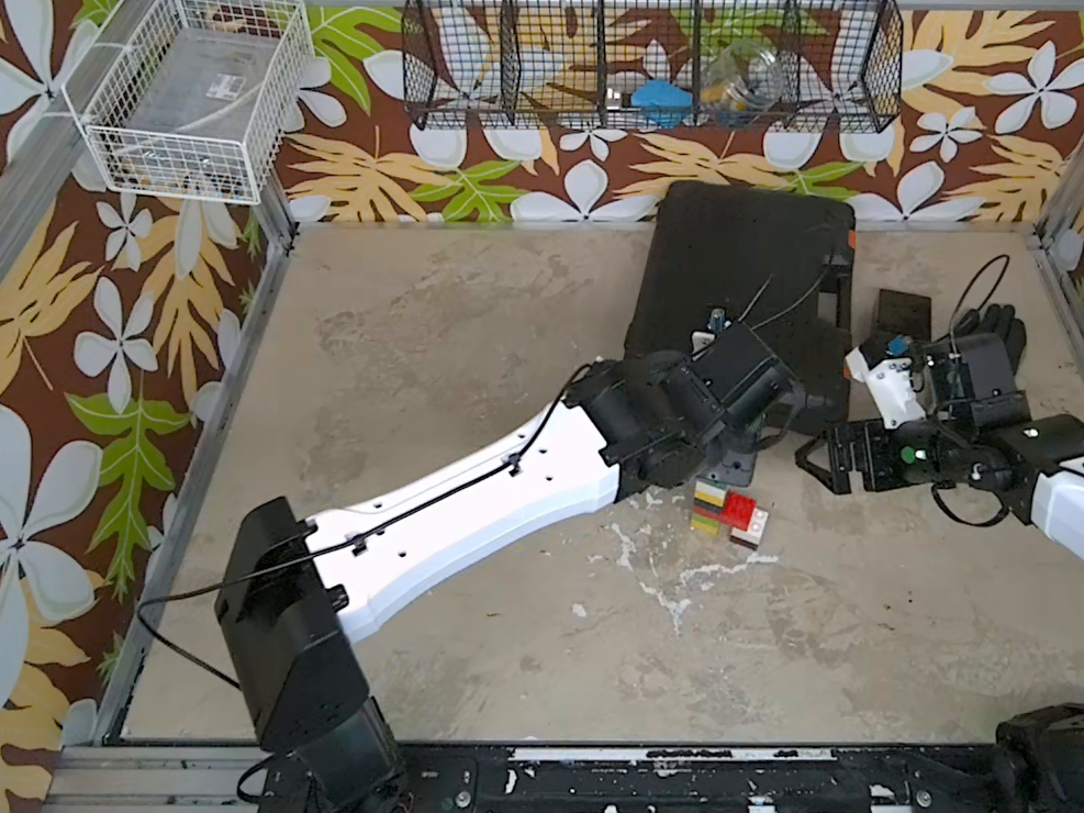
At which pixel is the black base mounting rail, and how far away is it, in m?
(939, 795), 0.752 m
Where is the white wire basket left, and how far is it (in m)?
(181, 88), 0.869 m
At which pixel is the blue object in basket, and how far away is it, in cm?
(658, 98), 95.9 cm
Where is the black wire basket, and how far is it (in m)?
(557, 39), 0.975 m
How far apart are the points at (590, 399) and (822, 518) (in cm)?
52.1
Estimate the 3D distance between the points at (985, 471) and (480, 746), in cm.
55.4
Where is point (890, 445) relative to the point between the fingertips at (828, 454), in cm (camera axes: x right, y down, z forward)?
3.2, -2.6, -10.0
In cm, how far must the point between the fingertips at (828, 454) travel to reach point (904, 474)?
11.5
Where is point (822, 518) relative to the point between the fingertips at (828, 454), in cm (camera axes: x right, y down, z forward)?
1.6, 9.1, 9.3
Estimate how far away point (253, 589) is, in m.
0.44
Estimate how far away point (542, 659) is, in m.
0.84
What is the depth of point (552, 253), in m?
1.20
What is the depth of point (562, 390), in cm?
51.0
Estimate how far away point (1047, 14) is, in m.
0.99
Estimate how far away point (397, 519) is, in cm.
45.2
